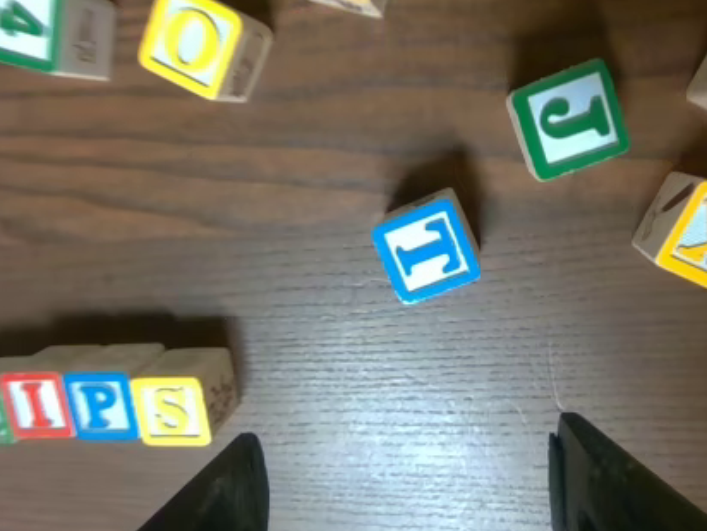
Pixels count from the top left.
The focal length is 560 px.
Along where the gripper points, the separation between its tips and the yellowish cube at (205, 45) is 12.5 centimeters.
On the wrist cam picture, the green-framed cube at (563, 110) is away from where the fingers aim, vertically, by 4.3 centimeters up.
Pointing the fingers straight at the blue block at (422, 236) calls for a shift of 1.0 centimeters right and 0.1 centimeters up.
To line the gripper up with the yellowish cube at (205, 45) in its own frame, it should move 6.3 centimeters left and 6.1 centimeters up.
